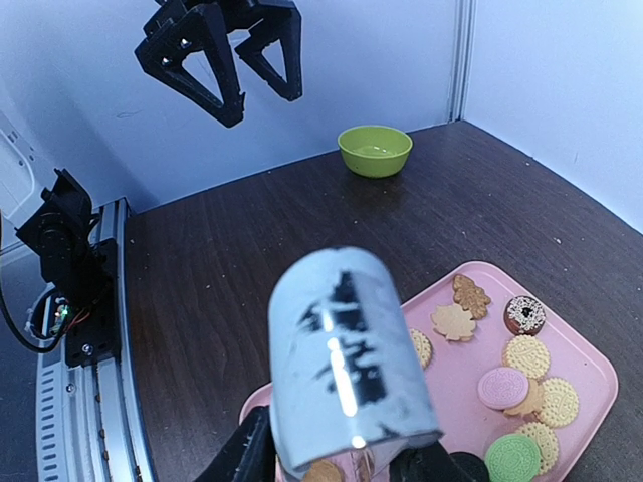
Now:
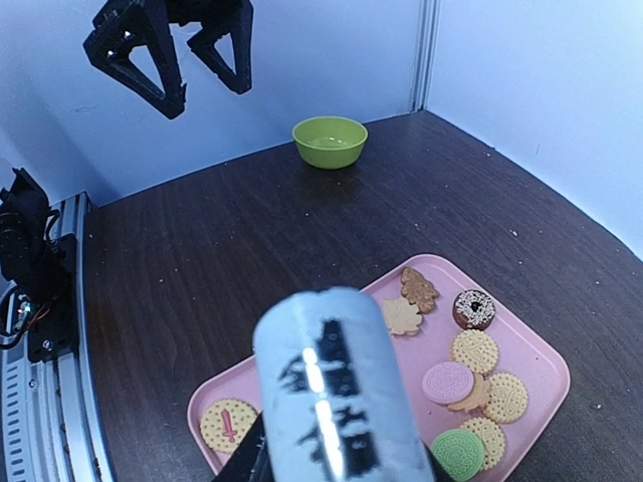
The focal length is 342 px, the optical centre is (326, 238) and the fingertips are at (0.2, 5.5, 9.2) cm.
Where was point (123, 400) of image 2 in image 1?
[168, 407]
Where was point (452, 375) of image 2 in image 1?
[507, 380]
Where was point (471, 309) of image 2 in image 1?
[523, 315]
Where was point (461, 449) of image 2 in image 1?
[518, 453]
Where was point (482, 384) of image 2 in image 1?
[536, 389]
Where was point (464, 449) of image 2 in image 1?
[521, 453]
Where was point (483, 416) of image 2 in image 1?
[537, 420]
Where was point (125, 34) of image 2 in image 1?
[181, 42]
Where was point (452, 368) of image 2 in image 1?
[507, 373]
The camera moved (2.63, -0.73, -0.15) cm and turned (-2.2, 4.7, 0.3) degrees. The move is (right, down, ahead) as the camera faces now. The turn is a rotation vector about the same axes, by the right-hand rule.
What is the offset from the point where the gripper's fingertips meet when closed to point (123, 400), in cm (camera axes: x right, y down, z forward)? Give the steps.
Match in image 1: (168, 407)
Lens distortion: too large to triangulate
Depth by eye ≈ 25.1 cm
Right of the camera ≈ -18.7 cm
Down from the camera ≈ 14.9 cm
From the fingertips = (right, down, depth) - fingertips = (-18.7, 14.9, 25.1) - (0.2, 5.5, 9.2) = (-18.9, 9.4, 15.9) cm
If I closed now, would that point be between the fingertips? no
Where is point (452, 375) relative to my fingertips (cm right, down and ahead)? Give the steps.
Match in image 1: (507, 380)
Lens distortion: too large to triangulate
Depth by eye ≈ 26.3 cm
Right of the camera ≈ 10.8 cm
Down from the camera ≈ 11.7 cm
From the fingertips = (right, down, depth) - fingertips = (10.8, 11.7, 26.3) - (0.2, 5.5, 9.2) = (10.6, 6.2, 17.1) cm
If I closed now, would that point be between the fingertips? no
